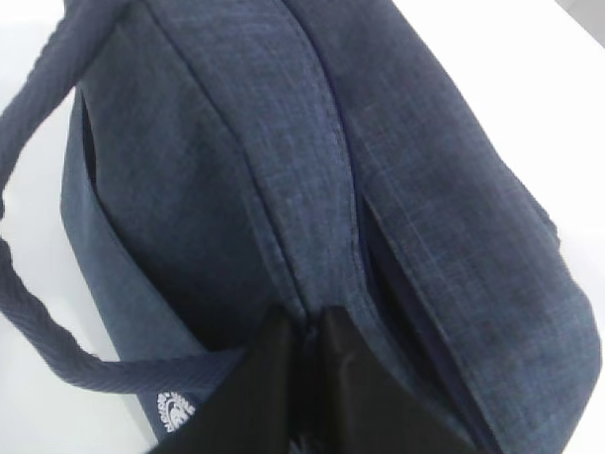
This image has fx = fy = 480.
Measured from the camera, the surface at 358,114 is 4.7 in away.
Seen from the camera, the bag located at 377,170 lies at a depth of 4.6 in.
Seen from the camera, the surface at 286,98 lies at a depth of 4.1 in.
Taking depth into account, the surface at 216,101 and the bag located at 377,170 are 1.7 in apart.
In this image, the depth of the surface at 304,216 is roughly 4.0 in.
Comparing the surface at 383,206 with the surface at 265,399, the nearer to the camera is the surface at 265,399.
